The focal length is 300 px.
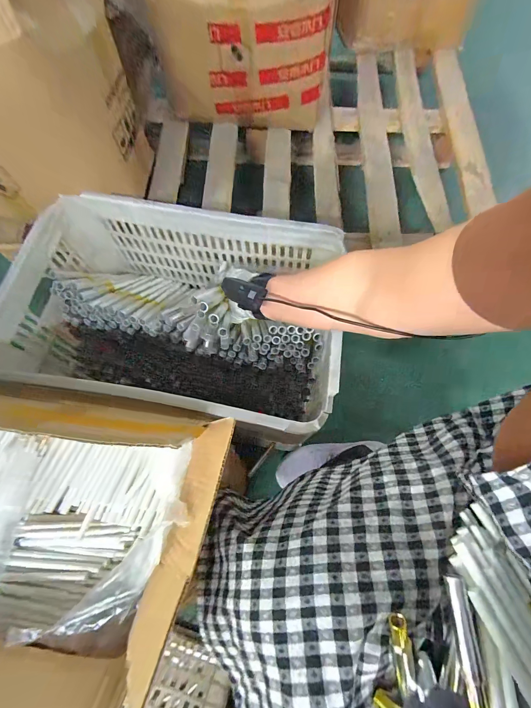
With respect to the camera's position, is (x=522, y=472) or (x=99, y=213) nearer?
(x=522, y=472)

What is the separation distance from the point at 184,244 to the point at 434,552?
2.004 ft

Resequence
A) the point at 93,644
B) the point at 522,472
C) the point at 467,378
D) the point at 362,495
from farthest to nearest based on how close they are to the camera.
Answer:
the point at 467,378, the point at 93,644, the point at 362,495, the point at 522,472

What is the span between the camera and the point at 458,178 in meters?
0.951

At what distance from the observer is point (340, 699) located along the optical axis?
0.569 feet

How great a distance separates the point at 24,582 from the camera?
1.210 feet

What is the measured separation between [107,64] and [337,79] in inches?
36.08

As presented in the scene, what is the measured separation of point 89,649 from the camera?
1.051 feet

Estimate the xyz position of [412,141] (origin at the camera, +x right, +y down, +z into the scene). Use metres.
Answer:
(0.424, -0.588, 0.908)

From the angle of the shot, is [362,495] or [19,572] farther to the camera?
[19,572]

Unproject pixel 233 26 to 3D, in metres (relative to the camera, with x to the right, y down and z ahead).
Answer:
(-0.058, -0.632, 0.677)

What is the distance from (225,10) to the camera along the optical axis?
65.4cm

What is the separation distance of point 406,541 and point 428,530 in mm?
23

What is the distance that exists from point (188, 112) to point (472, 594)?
1.086m

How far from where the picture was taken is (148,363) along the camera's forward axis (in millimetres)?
611

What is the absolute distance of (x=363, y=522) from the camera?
0.813 ft

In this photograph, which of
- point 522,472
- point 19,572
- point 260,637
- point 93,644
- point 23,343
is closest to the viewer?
point 522,472

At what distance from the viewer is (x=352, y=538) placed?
9.32 inches

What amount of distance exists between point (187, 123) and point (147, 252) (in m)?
0.453

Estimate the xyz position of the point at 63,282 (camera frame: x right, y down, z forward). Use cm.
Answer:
(-34.2, -11.2, 54.3)

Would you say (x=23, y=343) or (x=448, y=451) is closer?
(x=448, y=451)

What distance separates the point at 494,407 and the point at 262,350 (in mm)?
343

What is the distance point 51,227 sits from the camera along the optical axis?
0.559 meters
